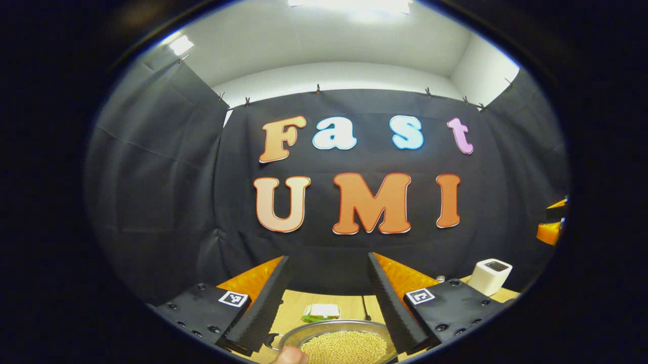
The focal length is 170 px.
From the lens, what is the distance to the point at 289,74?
1.909 meters

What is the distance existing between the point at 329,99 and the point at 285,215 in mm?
869

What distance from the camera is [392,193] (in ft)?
2.216

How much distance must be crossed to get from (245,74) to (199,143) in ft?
8.291

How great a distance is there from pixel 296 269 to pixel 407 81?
272.4cm

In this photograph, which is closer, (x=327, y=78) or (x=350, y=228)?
(x=350, y=228)

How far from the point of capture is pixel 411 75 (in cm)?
164.2

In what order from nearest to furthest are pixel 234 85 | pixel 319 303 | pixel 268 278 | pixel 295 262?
pixel 268 278 → pixel 319 303 → pixel 295 262 → pixel 234 85

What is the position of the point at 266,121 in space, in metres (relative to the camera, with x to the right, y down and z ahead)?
(-0.387, -0.477, 0.959)

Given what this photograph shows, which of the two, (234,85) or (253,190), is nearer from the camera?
(253,190)

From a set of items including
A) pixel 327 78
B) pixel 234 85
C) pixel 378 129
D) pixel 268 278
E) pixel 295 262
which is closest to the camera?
pixel 268 278

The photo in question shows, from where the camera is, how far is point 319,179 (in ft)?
2.473

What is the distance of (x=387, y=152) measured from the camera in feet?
2.425

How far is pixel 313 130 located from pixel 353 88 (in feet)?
1.856

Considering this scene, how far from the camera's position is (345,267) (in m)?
0.649

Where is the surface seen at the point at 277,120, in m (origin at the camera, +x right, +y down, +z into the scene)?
(-0.306, -0.471, 0.946)

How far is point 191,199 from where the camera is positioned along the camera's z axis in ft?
2.024

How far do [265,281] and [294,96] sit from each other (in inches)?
49.34

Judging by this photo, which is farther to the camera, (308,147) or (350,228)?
(308,147)

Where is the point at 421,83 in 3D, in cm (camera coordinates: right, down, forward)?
(146.7, -169.6, 160.2)

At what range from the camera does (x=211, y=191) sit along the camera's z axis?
77.9 cm

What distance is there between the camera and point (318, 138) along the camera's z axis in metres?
0.835

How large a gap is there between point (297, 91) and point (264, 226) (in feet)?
3.720
